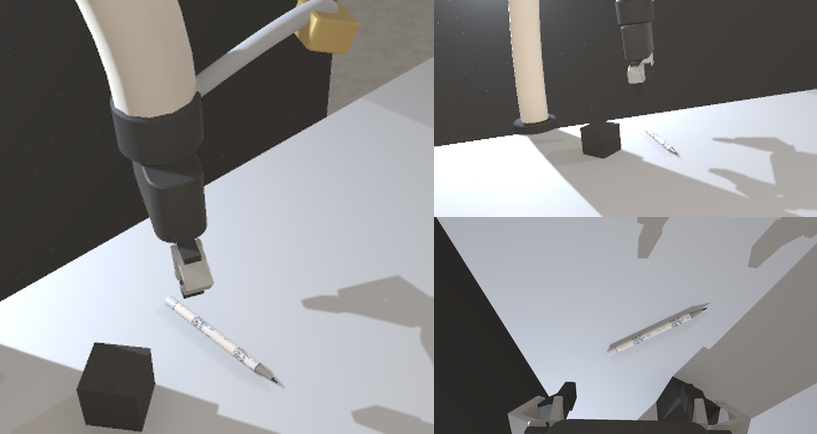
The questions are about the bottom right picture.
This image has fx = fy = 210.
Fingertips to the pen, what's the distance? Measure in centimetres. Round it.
10 cm.

